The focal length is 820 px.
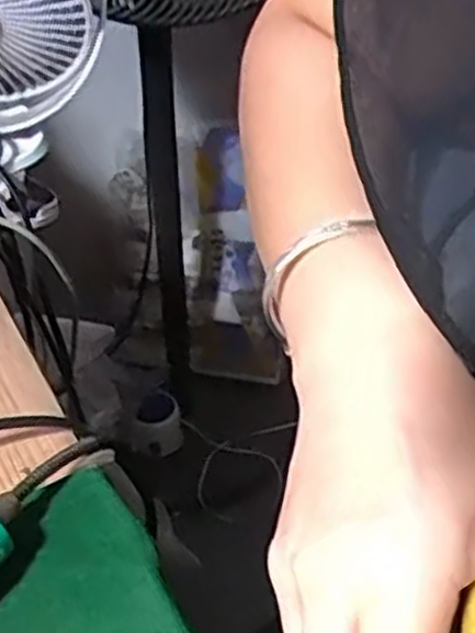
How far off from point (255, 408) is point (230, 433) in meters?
0.070

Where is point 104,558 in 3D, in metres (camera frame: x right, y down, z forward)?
(-0.050, 0.092, 0.300)

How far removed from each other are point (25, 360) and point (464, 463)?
0.252 m

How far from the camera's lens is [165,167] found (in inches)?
48.41

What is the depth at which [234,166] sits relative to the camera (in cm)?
144.9

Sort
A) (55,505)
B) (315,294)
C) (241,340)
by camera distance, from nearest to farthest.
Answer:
(315,294) → (55,505) → (241,340)

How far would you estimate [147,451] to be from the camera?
4.406 feet

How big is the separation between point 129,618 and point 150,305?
47.70 inches

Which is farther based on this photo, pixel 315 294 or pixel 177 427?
pixel 177 427

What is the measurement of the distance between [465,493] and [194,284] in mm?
1335

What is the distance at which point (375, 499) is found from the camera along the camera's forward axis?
202 mm

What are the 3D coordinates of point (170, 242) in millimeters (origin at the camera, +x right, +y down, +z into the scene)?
(-105, -110, 1334)

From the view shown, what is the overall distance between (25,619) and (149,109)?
0.967 metres

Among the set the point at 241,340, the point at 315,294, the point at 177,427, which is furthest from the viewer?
the point at 241,340

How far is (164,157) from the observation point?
1219 mm

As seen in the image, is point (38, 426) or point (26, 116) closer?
point (38, 426)

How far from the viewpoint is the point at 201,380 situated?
1.473 m

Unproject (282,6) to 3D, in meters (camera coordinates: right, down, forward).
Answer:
(0.019, -0.122, 0.355)

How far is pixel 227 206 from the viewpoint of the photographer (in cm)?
145.3

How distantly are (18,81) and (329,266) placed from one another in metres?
0.376

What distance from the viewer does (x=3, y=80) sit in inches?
22.08

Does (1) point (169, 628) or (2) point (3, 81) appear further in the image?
(2) point (3, 81)

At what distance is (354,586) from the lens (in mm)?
194
